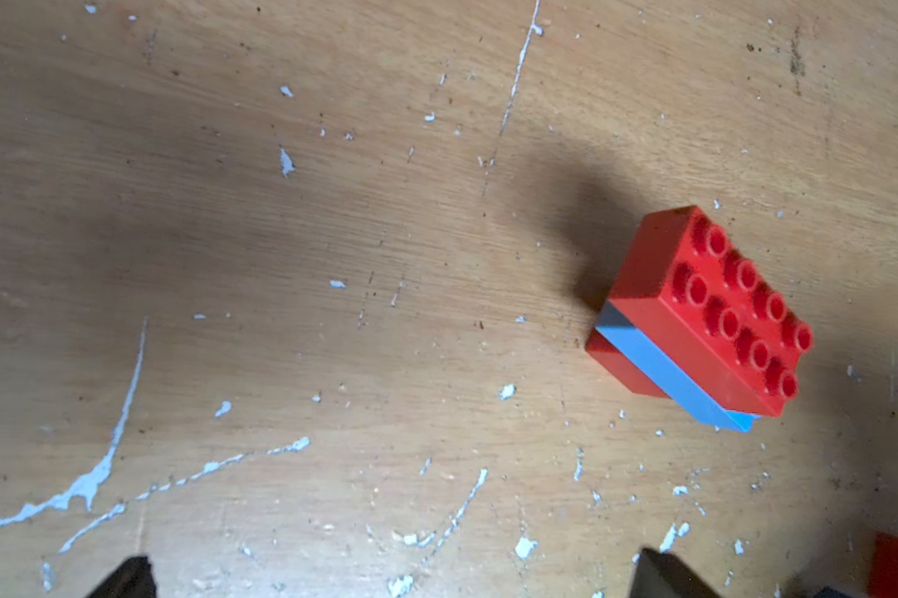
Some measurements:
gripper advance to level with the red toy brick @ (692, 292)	3.2 inches
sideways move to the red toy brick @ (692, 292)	right by 3.5 inches
